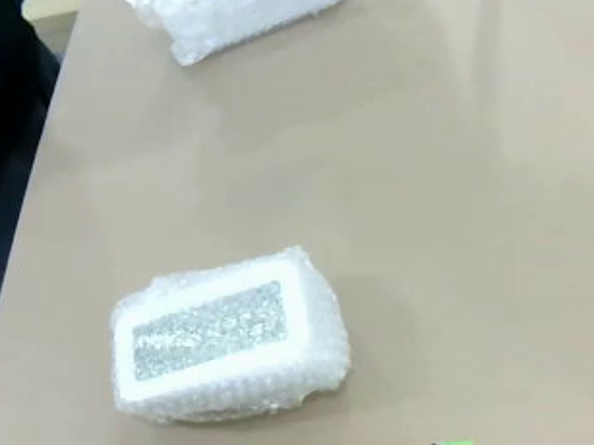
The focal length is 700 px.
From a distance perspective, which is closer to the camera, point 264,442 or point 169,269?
point 264,442

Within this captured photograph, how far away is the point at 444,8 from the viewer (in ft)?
1.945

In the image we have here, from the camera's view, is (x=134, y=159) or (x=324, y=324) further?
(x=134, y=159)

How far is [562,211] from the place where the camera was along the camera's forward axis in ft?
1.617

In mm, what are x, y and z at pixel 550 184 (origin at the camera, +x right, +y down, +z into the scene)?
(190, -30, 504)

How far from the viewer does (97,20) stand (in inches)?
26.45

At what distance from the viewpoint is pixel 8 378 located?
51.7cm

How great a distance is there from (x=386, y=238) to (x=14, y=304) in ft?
1.001

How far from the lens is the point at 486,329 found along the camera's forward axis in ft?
1.532

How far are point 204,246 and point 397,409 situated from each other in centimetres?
19.2

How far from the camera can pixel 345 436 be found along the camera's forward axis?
0.453 metres

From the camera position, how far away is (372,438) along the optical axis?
44.9 centimetres

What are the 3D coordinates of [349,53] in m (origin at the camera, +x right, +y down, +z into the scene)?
(0.046, -0.145, 0.590)

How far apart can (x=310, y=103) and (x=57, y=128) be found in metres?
0.235

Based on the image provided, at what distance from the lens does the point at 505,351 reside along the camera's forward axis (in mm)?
457

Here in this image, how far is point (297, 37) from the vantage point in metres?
0.608

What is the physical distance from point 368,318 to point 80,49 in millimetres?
394

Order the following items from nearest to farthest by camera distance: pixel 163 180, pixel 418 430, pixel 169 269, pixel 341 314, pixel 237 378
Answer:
pixel 237 378, pixel 418 430, pixel 341 314, pixel 169 269, pixel 163 180

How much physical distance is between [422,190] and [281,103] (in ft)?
0.467

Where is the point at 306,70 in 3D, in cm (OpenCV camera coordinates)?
(0.9, -12.9, 59.0)

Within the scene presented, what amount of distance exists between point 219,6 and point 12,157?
0.345 metres

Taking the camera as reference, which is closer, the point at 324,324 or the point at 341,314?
the point at 324,324

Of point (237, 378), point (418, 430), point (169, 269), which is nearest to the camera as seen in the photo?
point (237, 378)
